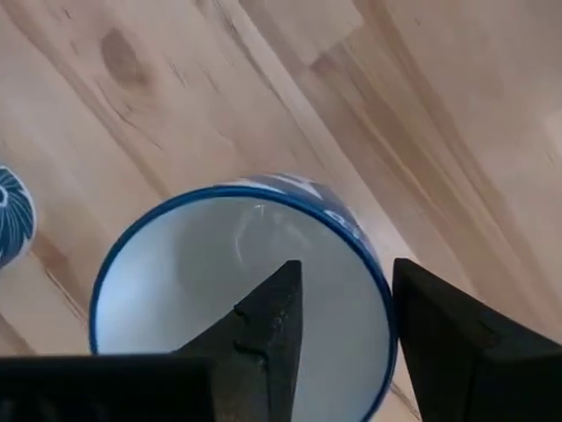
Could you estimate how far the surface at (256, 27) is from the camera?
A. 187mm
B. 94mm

A

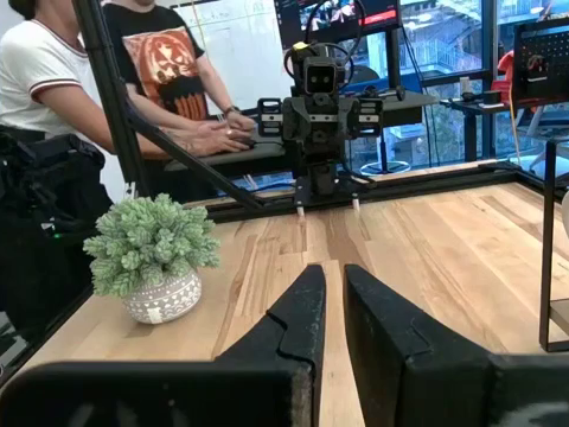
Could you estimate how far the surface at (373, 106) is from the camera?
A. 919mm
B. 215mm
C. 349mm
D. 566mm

D

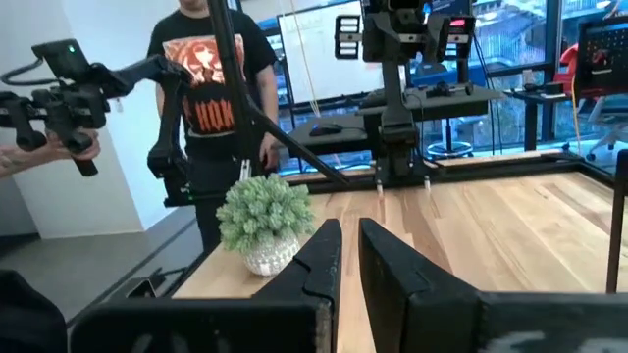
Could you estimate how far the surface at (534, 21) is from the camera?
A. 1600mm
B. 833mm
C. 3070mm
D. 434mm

C

